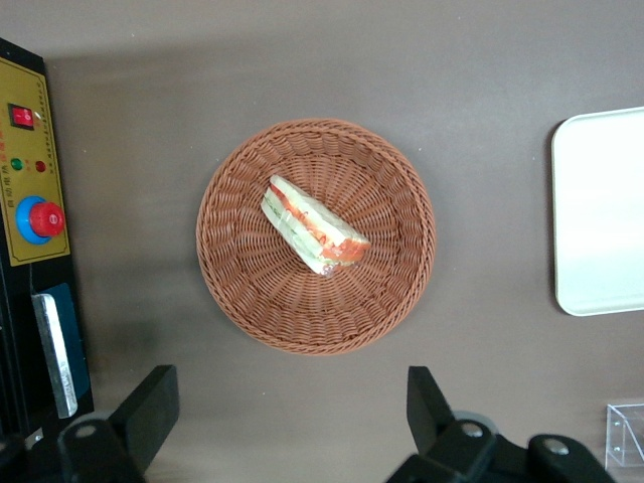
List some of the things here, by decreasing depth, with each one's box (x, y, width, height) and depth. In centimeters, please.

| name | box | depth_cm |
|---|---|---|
| brown wicker basket | [196, 119, 240, 236] | 52.8 |
| white tray | [552, 108, 92, 208] | 50.1 |
| black yellow control box | [0, 39, 93, 401] | 46.0 |
| wrapped sandwich | [261, 175, 109, 101] | 41.3 |

